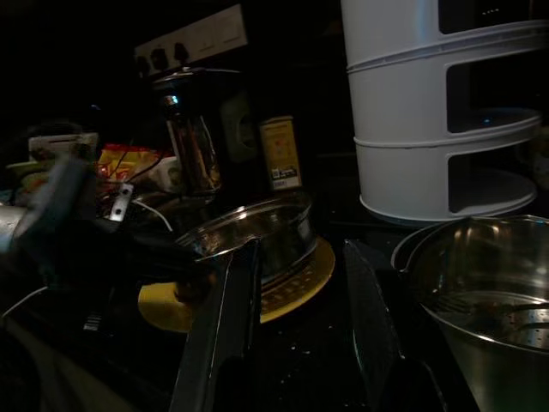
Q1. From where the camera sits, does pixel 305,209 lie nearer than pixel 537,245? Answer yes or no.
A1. No.

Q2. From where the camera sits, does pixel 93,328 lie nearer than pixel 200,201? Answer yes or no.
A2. Yes.

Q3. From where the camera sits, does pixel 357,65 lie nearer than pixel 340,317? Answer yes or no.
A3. No.

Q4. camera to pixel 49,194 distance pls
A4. It's about 9.2 inches away.

